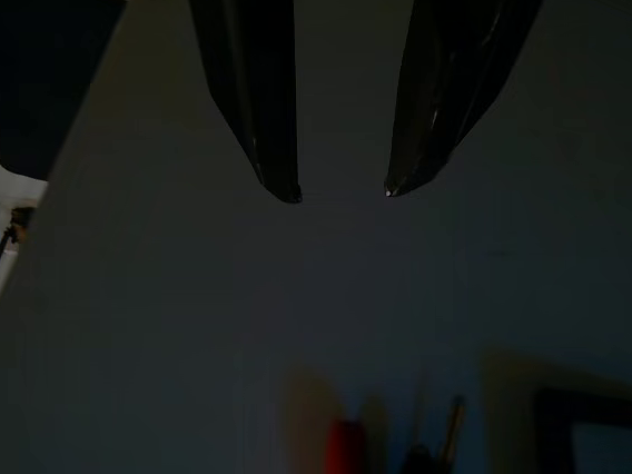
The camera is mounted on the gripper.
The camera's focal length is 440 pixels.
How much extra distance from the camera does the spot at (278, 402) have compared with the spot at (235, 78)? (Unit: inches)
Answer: Around 2.6 inches
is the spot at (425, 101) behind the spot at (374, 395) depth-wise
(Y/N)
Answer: N
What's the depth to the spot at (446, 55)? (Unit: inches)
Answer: Around 2.8 inches
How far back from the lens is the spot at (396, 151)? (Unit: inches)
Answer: Around 4.0 inches
